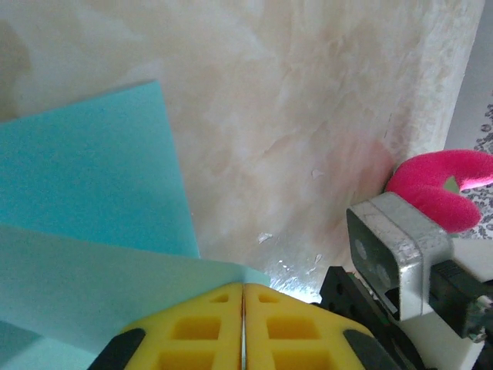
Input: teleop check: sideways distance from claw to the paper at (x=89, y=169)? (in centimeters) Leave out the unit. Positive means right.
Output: -4.0
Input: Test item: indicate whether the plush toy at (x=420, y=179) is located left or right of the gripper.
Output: right
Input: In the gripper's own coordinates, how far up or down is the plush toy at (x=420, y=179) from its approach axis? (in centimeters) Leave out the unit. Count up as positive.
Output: -3.8
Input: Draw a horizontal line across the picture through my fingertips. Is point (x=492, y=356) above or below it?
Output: below
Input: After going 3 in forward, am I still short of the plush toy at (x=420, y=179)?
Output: yes
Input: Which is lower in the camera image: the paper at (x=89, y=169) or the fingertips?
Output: the fingertips
